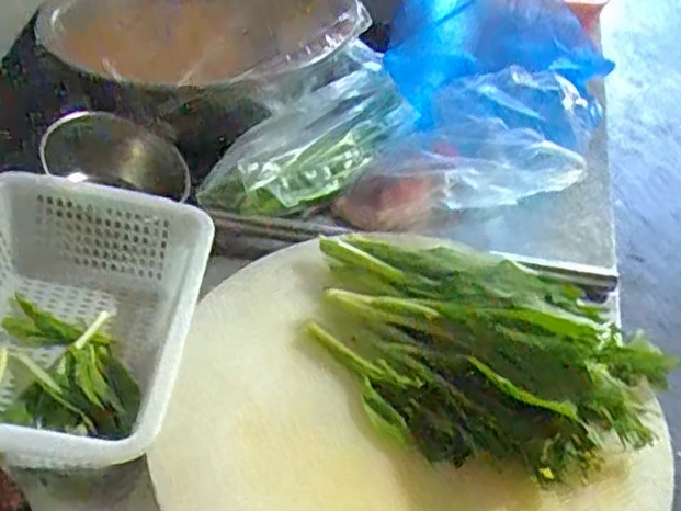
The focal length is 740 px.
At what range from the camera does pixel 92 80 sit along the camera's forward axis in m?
0.91

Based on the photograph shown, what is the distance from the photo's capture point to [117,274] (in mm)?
767

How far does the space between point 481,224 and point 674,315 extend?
4.686 feet

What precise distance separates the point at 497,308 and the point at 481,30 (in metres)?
0.50

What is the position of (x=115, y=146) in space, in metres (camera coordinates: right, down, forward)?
(-0.265, -0.129, 0.864)

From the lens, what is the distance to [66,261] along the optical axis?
2.465ft

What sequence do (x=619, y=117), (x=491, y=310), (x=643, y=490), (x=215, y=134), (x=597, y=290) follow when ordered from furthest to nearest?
(x=619, y=117) → (x=215, y=134) → (x=597, y=290) → (x=491, y=310) → (x=643, y=490)

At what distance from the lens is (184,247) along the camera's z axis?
75.0 centimetres

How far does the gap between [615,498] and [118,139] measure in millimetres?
643

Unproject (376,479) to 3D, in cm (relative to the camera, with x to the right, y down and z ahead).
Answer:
(2.8, 17.5, 58.0)

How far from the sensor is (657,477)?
0.56 meters

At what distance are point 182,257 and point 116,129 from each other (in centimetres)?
20.7

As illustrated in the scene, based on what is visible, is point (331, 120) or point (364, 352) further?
point (331, 120)

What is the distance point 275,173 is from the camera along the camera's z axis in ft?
2.80

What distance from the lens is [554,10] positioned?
37.53 inches

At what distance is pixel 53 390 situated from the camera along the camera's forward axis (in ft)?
2.11

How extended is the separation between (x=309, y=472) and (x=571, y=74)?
61.7 centimetres

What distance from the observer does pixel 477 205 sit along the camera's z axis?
0.86m

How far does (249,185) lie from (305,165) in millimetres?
84

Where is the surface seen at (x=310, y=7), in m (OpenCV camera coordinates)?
(-0.056, -0.465, 1.385)

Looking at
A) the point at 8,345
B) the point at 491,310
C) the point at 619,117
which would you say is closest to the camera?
the point at 491,310

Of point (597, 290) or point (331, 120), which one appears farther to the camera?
point (331, 120)

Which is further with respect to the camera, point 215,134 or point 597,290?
point 215,134
